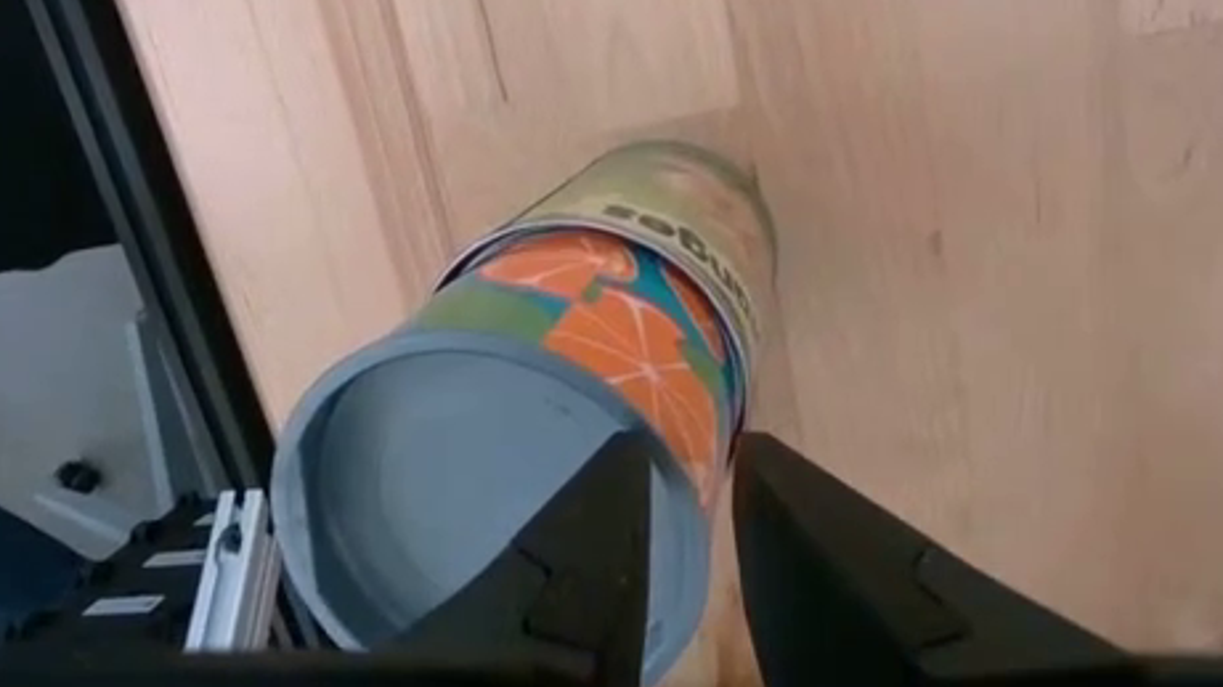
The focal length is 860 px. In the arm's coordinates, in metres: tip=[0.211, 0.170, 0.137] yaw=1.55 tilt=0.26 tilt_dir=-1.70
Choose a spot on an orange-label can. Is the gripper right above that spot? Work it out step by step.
Orange-label can: at (571, 383)
Spot straight below the gripper: (741, 361)
Gap right in the picture: about -0.016 m
Gap up in the picture: about 0.011 m (measured in the arm's xy plane; from this camera angle, the point appears below the landing spot)
Picture right, in the arm's axes = (cos(yaw), sin(yaw)) = (cos(1.55), sin(1.55)) = (0.021, 1.000)
Picture up, in the arm's axes = (-sin(yaw), cos(yaw)) = (-1.000, 0.021)
Move = gap right * picture right + gap up * picture up = -0.016 * (0.021, 1.000) + 0.011 * (-1.000, 0.021) = (-0.011, -0.016) m
New position = tip + move = (0.211, 0.170) + (-0.011, -0.016) = (0.200, 0.154) m
Length of the move = sqrt((-0.011)^2 + (-0.016)^2) = 0.019 m
Lined up (within 0.02 m)? 0.019 < 0.02, so yes
